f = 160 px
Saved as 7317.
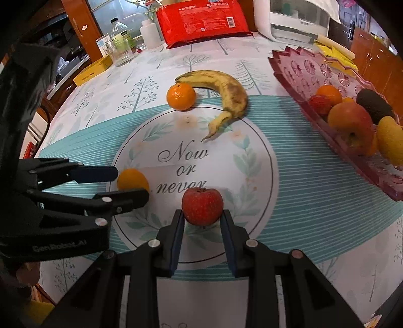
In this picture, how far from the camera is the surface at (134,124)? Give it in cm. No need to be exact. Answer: 21
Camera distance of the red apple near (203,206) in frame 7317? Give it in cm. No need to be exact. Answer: 11
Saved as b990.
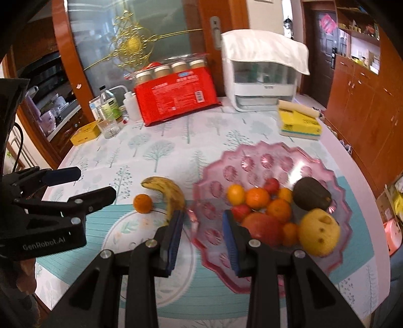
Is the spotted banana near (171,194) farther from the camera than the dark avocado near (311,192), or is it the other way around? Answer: spotted banana
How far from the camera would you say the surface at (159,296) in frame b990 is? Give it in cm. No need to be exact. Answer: 19
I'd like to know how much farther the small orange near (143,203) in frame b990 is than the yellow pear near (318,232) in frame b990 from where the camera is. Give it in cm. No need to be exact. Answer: 14
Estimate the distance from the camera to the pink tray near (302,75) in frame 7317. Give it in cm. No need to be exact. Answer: 17
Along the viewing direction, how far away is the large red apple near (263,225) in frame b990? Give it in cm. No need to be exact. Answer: 19
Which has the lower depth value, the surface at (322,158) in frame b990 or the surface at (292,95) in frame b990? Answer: surface at (322,158) in frame b990
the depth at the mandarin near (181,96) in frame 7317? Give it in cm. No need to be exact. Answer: 18
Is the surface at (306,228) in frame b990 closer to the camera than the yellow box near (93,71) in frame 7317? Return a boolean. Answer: True
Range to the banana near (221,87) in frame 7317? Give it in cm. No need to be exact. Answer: 18
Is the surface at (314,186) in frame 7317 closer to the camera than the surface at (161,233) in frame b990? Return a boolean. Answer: False
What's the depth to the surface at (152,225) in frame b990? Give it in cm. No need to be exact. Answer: 28
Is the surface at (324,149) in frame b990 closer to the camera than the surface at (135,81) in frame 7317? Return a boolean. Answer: False
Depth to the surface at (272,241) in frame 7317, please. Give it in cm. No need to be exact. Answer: 12
